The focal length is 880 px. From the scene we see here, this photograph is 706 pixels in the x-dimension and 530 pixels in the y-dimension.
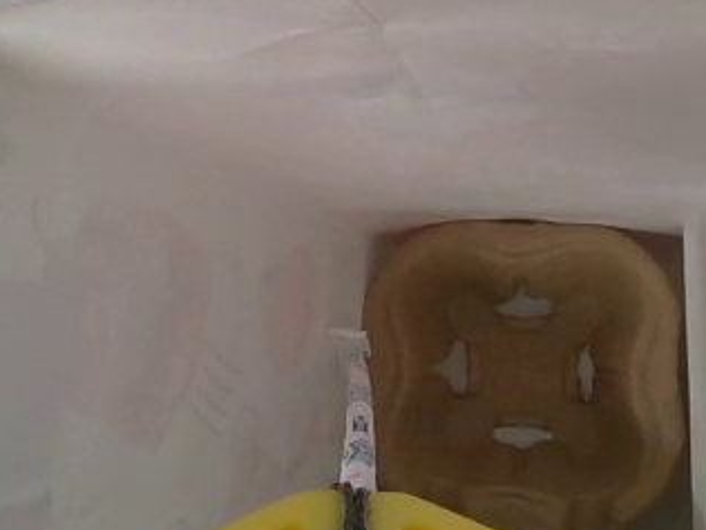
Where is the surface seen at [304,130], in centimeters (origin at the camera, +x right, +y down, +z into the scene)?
(-0.9, -2.6, 17.1)

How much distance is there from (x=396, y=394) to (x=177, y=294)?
138 mm

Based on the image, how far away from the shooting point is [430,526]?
0.270 ft

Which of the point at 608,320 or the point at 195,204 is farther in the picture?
the point at 608,320

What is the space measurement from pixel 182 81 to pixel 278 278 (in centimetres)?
10.7

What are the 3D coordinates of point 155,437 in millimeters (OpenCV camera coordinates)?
(-42, 36, 186)

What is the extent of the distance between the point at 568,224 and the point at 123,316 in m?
0.171

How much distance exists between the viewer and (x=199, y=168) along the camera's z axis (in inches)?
7.37

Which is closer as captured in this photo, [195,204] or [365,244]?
[195,204]

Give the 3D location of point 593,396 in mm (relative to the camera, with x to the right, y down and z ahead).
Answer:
(88, 48, 325)

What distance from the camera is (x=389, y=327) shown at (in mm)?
312

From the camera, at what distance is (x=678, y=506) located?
1.016 feet

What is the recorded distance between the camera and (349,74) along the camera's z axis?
13.3 cm

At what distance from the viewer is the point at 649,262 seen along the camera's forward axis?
0.951 feet

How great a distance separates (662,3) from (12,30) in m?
0.082

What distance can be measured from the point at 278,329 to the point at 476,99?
0.375 feet

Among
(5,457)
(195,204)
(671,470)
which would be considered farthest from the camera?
(671,470)

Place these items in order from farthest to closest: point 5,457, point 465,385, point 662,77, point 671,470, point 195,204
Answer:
point 465,385 > point 671,470 > point 195,204 > point 5,457 > point 662,77

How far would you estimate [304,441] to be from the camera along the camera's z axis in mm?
263

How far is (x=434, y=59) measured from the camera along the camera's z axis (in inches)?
4.87

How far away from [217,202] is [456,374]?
0.537ft

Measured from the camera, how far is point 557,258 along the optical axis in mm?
302

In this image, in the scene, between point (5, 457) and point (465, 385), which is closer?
point (5, 457)
